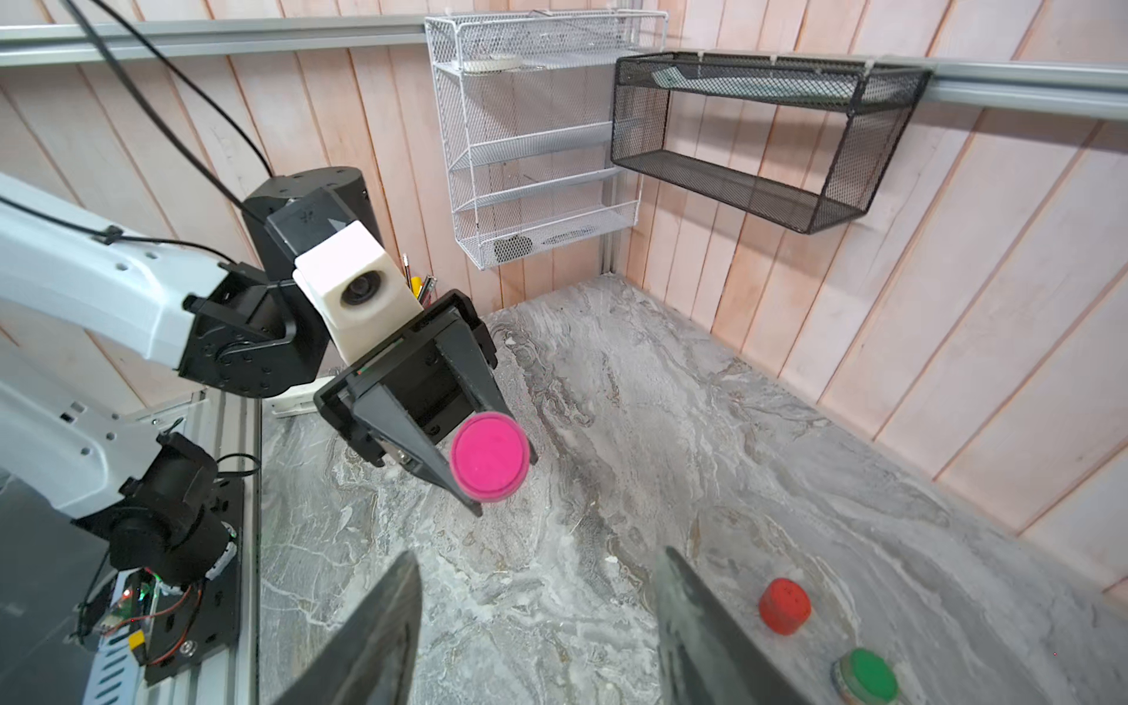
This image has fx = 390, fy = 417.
1. Compared with 8 centimeters, is the lid near <491, 444> narrower? (yes/no)
Yes.
2. Looking through the camera, how would the red cap near <785, 603> have to move, left/right, up/down and forward/back, to end up at the lid near <491, 444>?
Left by 23.8 centimeters; up by 17.5 centimeters; back by 18.7 centimeters.
